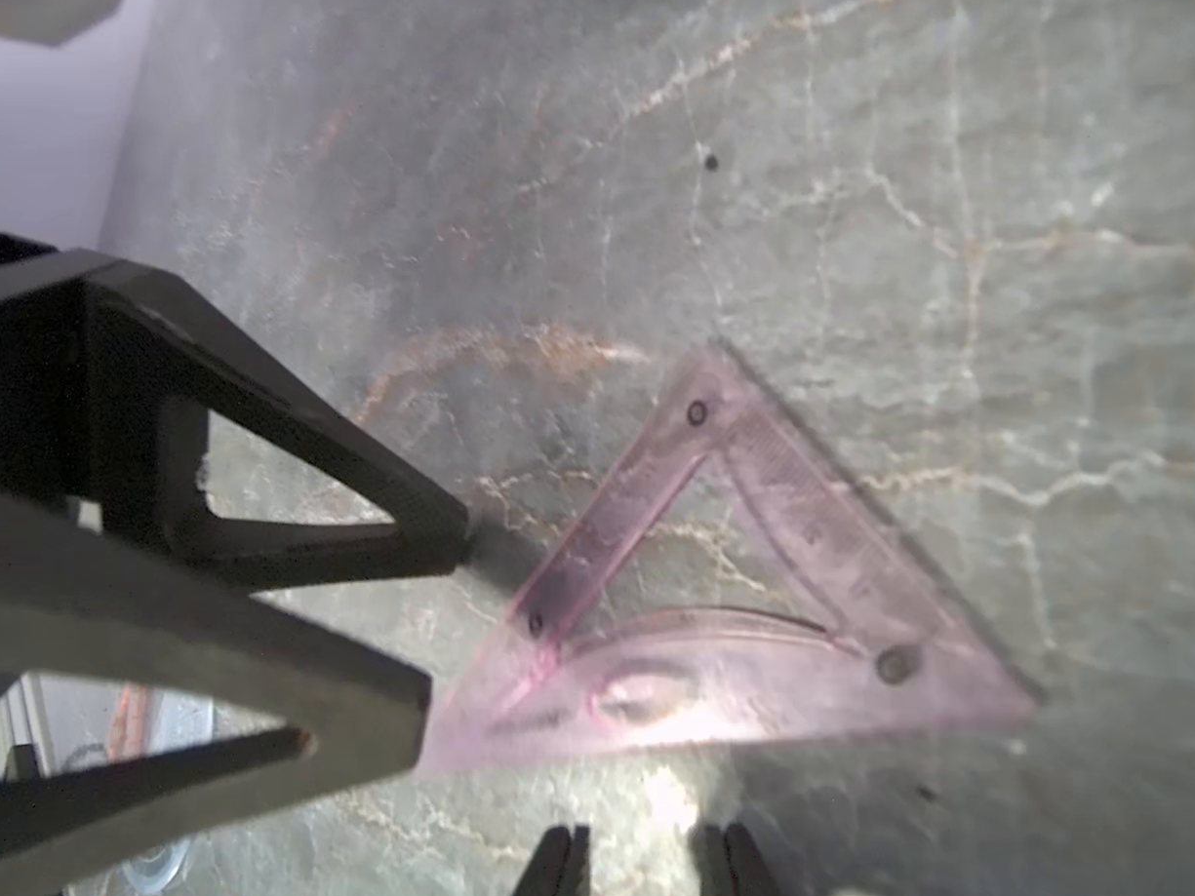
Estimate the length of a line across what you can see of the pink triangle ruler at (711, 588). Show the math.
True span ≈ 6.2 cm
Opposite edges: (691, 354), (725, 742)
Span in the image = sqrt((725 - 691)^2 + (742 - 354)^2) = 389 px
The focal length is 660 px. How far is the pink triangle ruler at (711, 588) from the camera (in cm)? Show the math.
Depth = focal length * true span / span in the image = 660 * 6.2 / 389 = 10.5 cm
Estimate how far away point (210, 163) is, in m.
0.34
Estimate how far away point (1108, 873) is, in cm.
7.3
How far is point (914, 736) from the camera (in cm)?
8.7
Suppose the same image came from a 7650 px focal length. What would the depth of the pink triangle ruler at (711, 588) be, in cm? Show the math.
Depth = focal length * true span / span in the image = 7650 * 6.2 / 389 = 121.9 cm
